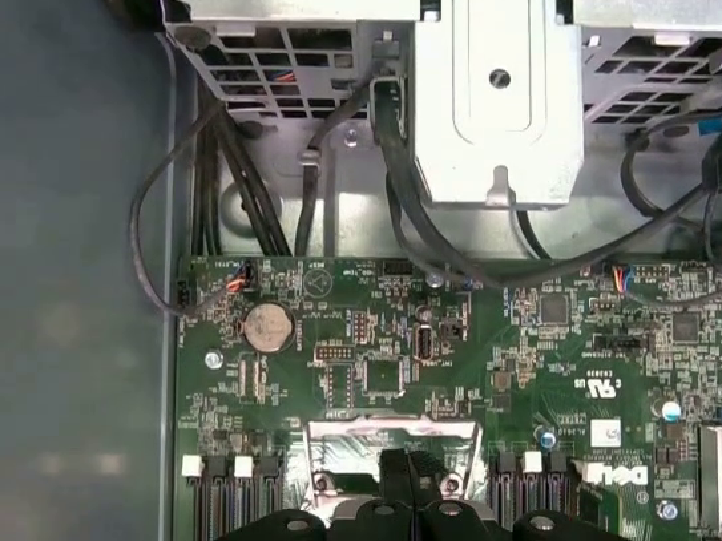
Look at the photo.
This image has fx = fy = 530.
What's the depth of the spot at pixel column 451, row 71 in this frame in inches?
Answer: Its depth is about 5.9 in.
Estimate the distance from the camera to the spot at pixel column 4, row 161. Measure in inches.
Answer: Around 4.8 in.
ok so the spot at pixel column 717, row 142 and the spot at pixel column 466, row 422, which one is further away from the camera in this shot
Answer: The spot at pixel column 466, row 422 sits farther back.
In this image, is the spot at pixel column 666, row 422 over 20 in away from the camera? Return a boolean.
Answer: false
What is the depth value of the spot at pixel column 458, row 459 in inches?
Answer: Around 8.7 in.
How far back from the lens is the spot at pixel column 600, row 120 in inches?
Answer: About 9.1 in from the camera.
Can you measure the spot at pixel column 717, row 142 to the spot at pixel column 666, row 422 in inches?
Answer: It comes to 4.7 in.
